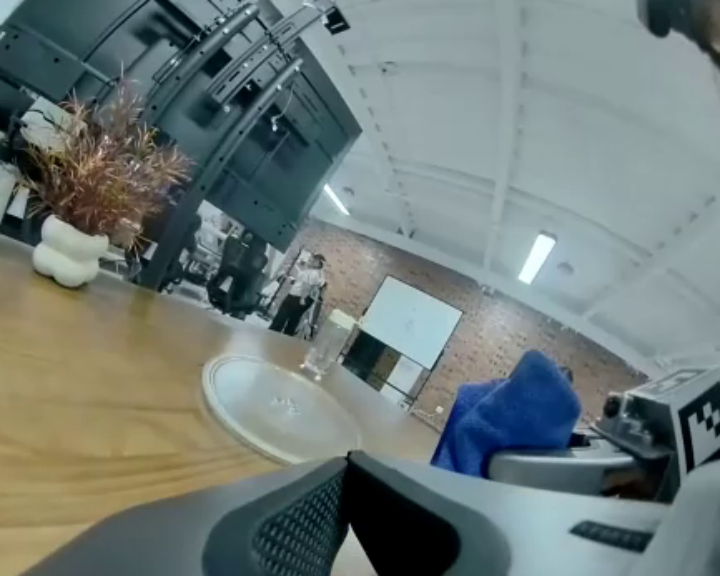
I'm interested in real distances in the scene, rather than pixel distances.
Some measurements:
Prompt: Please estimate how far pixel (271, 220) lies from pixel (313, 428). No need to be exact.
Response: approx 0.8 metres

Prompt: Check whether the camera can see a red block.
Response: No

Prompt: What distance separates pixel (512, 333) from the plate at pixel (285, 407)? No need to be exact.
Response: That's roughly 4.0 metres.

